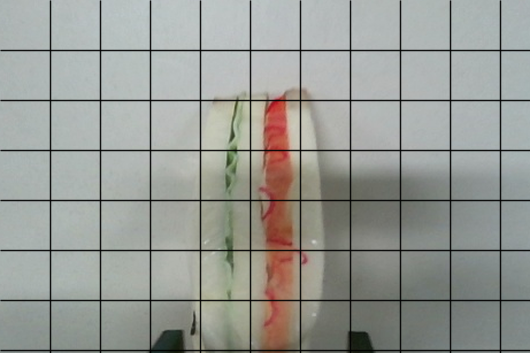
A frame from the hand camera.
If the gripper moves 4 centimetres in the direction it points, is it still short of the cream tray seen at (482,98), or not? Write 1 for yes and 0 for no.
1
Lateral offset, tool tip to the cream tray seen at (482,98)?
10 centimetres to the right
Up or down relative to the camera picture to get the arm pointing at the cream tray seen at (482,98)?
Up
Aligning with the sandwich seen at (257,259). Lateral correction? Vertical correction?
0 centimetres to the left / 3 centimetres up
